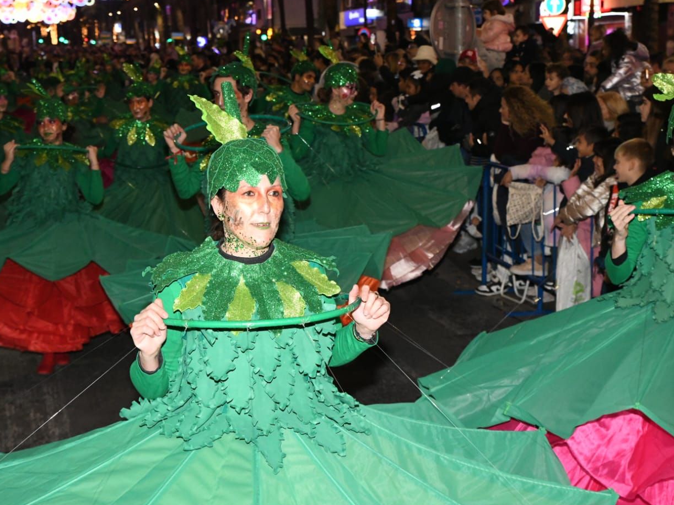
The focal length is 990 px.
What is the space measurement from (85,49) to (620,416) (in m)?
59.7

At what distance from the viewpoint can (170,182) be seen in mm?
9720

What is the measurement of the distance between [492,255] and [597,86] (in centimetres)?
405

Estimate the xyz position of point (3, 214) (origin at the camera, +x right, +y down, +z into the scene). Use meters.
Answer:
(-3.71, -0.42, 10.94)

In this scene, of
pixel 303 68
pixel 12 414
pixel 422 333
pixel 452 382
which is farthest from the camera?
pixel 303 68

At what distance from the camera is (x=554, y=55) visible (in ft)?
55.4

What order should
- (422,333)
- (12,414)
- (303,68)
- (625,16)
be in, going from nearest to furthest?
(12,414)
(422,333)
(303,68)
(625,16)

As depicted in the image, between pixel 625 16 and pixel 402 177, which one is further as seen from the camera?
pixel 625 16

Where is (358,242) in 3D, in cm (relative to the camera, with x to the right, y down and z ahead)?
(16, -8, 751)

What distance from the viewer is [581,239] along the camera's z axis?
831 centimetres

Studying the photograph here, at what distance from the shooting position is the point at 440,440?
12.5 ft

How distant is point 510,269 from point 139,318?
21.8ft

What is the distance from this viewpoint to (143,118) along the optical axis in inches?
379

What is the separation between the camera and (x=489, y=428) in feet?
16.7

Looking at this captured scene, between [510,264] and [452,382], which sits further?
[510,264]

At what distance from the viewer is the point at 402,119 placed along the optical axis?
13.4m

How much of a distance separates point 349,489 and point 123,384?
4.84m

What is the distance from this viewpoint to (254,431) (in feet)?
11.1

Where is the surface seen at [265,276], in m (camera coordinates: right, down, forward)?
(-0.26, 0.09, 3.62)

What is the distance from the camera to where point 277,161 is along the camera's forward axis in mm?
3606

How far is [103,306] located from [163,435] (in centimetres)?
469

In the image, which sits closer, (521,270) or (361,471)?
(361,471)

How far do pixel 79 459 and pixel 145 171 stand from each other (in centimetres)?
637
